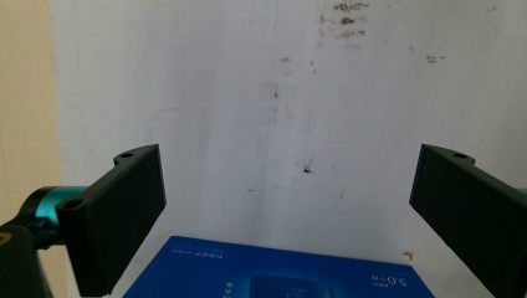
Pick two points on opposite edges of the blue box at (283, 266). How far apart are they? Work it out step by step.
Actual size ≈ 24.5 cm
Edge pixels: (148, 266), (409, 266)
Apparent size = 409 − 148 = 261 px
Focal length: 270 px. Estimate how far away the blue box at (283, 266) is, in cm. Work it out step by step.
Distance = focal length × actual size / apparent size = 270 × 24.5 / 261 = 25.3 cm
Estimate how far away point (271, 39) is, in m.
0.234
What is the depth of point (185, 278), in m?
0.221
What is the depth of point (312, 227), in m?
0.266
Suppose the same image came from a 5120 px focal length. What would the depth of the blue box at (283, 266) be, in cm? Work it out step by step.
Distance = focal length × actual size / apparent size = 5120 × 24.5 / 261 = 480.6 cm
